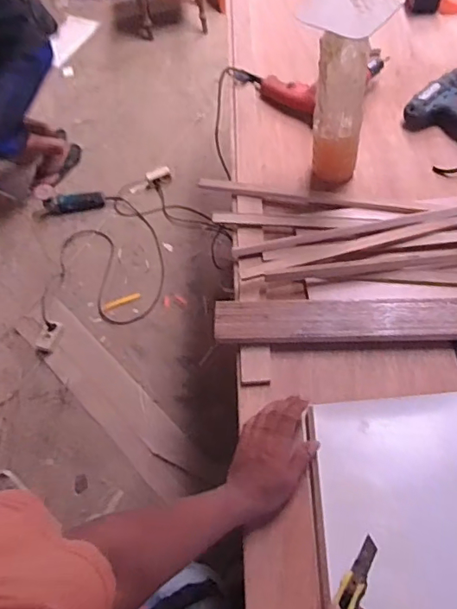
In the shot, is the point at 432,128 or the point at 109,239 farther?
the point at 109,239

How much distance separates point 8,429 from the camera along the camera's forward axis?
1.692 meters

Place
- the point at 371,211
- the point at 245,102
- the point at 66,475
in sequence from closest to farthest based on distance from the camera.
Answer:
the point at 371,211 → the point at 245,102 → the point at 66,475

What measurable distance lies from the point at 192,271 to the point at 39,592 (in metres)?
1.634

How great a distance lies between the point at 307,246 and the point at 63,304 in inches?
50.61

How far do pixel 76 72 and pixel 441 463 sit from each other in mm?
2659

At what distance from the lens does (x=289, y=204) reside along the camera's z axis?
90.7 cm

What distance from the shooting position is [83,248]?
2.060m

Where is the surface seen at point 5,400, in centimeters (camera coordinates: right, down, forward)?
(-74.5, 32.5, 174.3)

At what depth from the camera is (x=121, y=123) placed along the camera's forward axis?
2.396 m

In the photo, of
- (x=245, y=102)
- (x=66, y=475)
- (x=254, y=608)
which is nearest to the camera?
(x=254, y=608)

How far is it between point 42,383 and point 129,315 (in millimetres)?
368

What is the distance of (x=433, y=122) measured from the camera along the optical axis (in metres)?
0.962

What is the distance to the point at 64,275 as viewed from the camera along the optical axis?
2.003 meters

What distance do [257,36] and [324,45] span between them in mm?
537

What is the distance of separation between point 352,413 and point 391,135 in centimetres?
61.9

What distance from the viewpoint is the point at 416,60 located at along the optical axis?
1089mm

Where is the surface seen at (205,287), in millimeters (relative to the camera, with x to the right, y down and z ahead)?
(-82, -65, 1845)

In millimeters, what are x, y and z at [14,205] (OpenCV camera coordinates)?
(-906, -425, 2204)

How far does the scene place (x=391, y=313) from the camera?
74.4 centimetres

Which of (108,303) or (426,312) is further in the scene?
(108,303)

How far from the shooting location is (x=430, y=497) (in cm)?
66.5
